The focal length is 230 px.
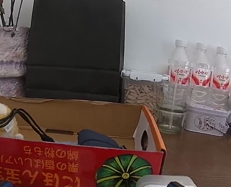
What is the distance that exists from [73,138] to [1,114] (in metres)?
0.187

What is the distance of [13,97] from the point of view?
450mm

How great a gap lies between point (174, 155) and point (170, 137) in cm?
9.1

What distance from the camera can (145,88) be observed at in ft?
1.887

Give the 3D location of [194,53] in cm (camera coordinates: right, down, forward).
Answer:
(22.3, -11.8, 63.0)

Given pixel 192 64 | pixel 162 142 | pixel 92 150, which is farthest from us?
pixel 192 64

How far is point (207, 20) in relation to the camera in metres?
0.635

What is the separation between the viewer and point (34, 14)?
58.6cm

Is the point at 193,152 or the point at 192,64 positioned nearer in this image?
the point at 193,152

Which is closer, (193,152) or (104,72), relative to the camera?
(193,152)

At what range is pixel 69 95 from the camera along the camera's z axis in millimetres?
595

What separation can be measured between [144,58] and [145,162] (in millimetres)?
482

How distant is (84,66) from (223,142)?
380mm

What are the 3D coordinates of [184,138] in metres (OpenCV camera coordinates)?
(0.152, 0.096, 0.493)

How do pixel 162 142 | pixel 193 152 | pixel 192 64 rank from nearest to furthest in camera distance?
pixel 162 142, pixel 193 152, pixel 192 64

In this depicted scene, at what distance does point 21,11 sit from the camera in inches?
27.16

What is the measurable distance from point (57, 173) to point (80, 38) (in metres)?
0.414

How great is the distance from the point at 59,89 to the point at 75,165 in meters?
0.393

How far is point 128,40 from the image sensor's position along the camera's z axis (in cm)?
67.1

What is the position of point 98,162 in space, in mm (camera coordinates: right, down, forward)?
(-17, 69, 226)

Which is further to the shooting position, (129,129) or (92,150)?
(129,129)

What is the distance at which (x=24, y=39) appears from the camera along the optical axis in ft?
2.017

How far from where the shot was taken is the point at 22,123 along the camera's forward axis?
1.495 ft
